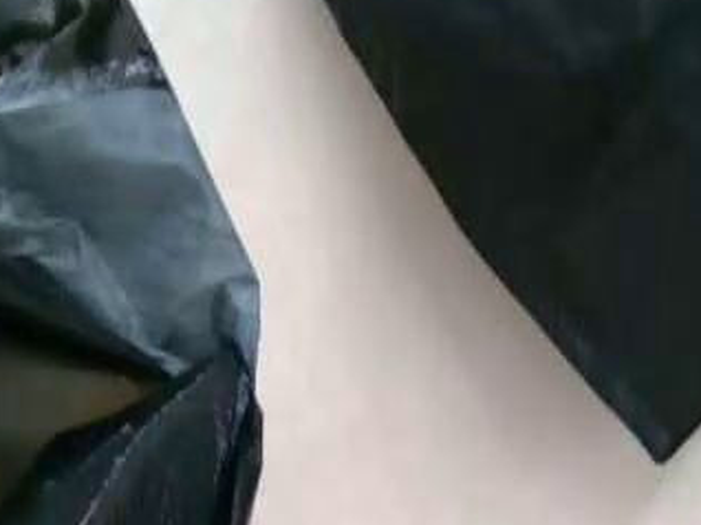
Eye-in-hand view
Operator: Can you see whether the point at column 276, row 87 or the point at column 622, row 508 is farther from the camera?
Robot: The point at column 276, row 87
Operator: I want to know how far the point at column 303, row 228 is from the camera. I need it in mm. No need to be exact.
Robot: 429 millimeters
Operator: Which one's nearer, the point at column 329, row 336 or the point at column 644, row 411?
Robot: The point at column 644, row 411
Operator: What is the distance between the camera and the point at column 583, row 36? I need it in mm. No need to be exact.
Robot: 275 millimeters
